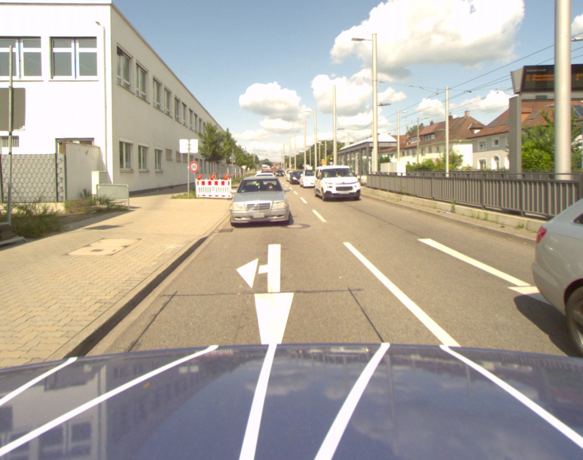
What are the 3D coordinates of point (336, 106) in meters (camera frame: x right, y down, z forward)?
(3.98, -11.17, 29.00)

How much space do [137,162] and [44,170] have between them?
6.52 m

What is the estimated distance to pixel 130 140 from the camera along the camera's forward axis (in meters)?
18.2

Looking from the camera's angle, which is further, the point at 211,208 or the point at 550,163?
the point at 550,163

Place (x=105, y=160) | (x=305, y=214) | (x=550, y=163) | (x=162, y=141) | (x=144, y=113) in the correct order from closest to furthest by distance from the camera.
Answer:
1. (x=305, y=214)
2. (x=105, y=160)
3. (x=144, y=113)
4. (x=162, y=141)
5. (x=550, y=163)

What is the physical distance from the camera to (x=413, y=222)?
10.4m

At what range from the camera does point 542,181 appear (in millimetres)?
6949

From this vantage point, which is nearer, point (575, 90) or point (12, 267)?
point (12, 267)

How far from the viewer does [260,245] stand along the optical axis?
7.84m

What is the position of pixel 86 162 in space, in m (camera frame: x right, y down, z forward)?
(-9.67, -3.13, 14.82)

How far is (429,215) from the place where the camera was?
10.8 metres

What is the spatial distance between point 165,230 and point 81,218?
4.08 metres

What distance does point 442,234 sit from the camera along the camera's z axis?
8.61 meters

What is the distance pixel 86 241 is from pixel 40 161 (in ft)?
27.5

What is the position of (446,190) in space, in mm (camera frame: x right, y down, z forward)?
(4908, -1313, 10866)

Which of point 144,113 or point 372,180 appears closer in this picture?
point 372,180

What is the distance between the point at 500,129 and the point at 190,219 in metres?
48.8

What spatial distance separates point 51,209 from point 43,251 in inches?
327

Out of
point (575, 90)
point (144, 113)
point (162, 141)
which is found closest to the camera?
point (575, 90)

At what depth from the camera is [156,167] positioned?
904 inches

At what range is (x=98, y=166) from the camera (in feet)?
52.4

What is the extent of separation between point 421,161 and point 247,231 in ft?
218

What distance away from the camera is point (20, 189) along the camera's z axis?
13.1m
